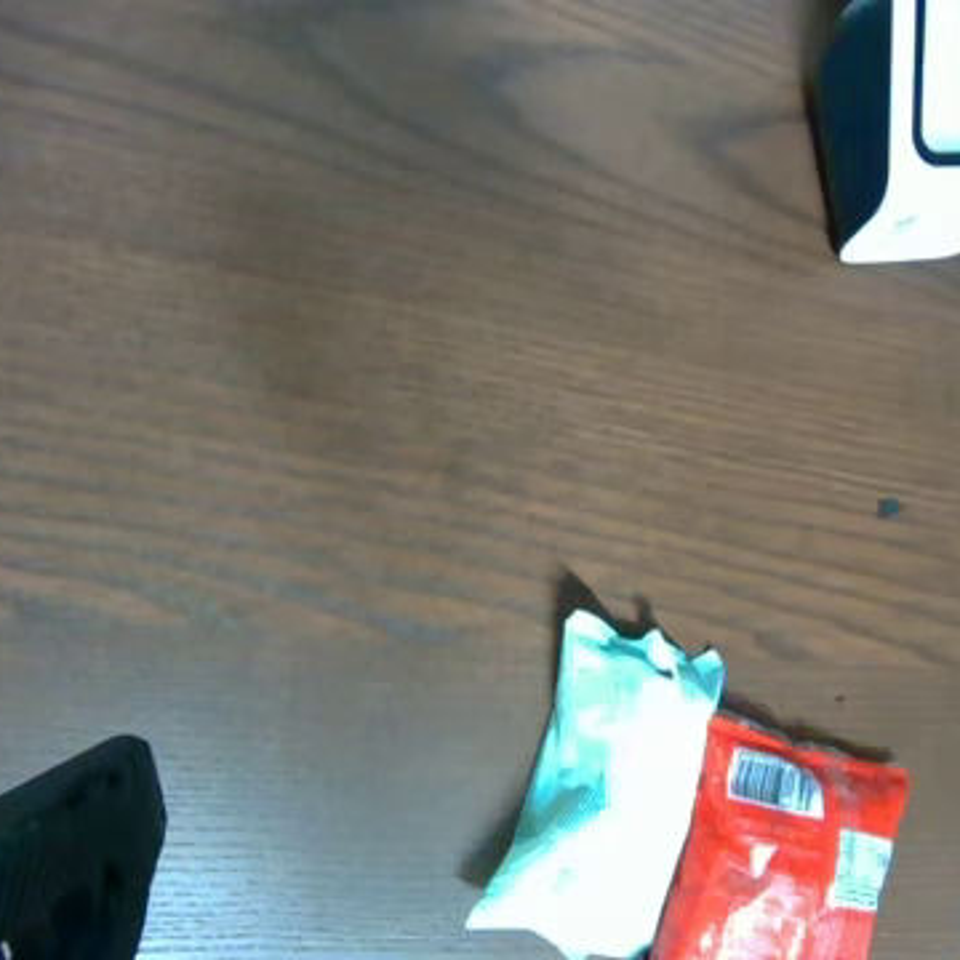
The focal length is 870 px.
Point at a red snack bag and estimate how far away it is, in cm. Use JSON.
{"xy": [798, 809], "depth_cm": 36.4}
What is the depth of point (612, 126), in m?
0.412
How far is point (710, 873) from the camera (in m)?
0.356
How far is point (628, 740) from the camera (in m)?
0.343
